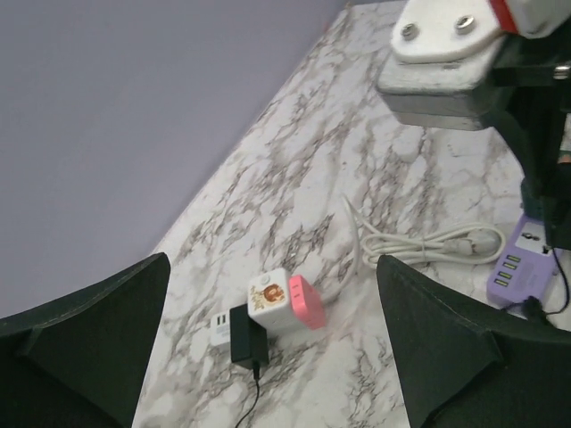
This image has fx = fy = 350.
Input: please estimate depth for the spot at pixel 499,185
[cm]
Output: 46.3 cm, roughly.
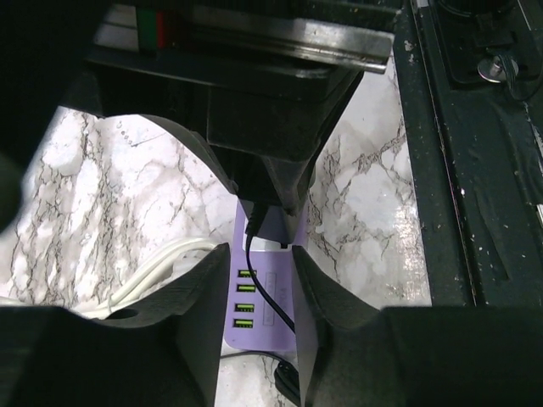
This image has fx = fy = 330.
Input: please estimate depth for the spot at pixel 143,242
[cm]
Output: 27.7 cm, roughly.
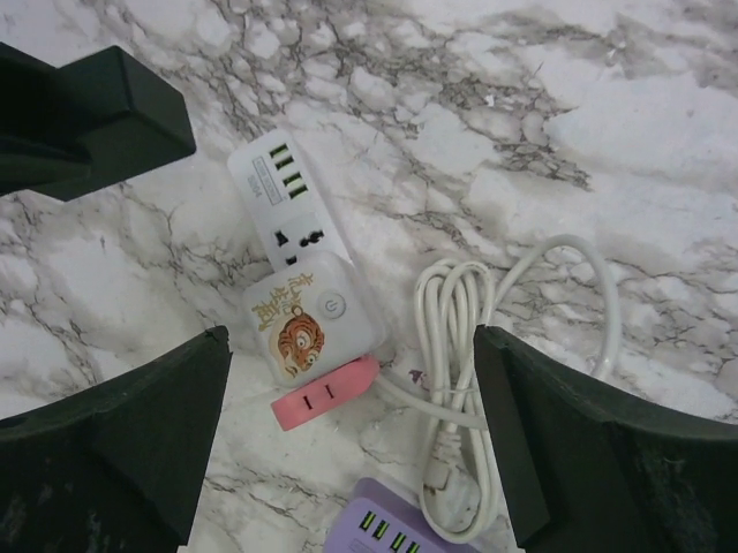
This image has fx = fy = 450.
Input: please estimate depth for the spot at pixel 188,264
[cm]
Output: 33.3 cm, roughly.
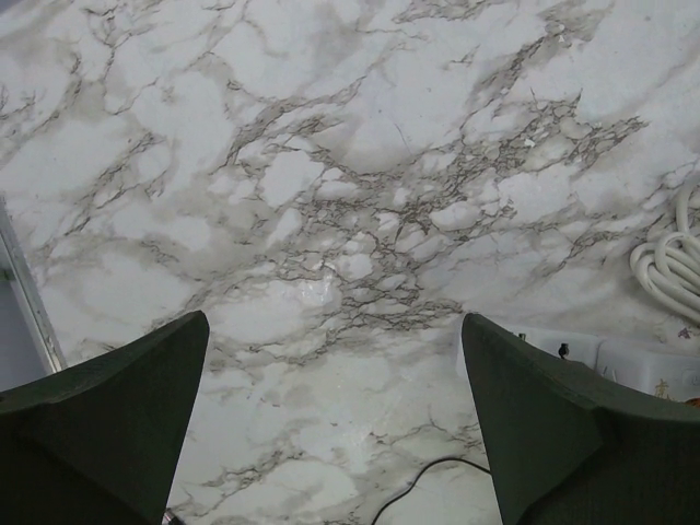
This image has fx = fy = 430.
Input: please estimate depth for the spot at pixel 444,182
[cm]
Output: 35.8 cm, roughly.
